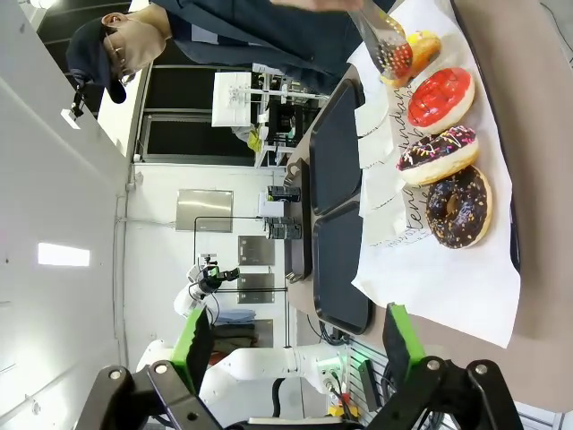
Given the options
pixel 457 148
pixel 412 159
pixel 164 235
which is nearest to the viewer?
pixel 457 148

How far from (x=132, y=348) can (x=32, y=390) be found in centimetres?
221.1

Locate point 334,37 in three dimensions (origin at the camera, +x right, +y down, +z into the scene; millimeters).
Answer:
(110, -430, 669)

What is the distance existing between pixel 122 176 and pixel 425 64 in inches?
170.40

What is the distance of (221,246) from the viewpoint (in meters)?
4.387

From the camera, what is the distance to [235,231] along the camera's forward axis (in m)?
4.443

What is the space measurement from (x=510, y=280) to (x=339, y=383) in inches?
34.86

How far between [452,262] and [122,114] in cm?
439.0

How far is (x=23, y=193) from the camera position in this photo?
6.661 ft

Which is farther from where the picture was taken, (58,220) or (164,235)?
(164,235)

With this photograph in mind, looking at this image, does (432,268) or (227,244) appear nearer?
(432,268)

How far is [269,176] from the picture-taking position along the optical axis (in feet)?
15.165

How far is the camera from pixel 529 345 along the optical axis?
0.751 feet

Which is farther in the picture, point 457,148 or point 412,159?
point 412,159

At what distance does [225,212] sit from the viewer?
4447 mm

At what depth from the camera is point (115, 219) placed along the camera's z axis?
3874mm

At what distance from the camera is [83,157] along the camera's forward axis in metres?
2.996

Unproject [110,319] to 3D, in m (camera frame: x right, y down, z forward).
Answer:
(-2.158, 1.197, 3.440)

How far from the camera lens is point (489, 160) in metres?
0.275

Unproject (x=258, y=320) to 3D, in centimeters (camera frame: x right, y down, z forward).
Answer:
(-40.7, 139.5, 442.9)

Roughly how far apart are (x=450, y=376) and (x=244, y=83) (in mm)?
3642

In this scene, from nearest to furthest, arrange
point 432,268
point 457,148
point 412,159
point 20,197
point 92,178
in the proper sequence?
point 457,148 → point 412,159 → point 432,268 → point 20,197 → point 92,178

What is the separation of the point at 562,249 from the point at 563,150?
0.281ft
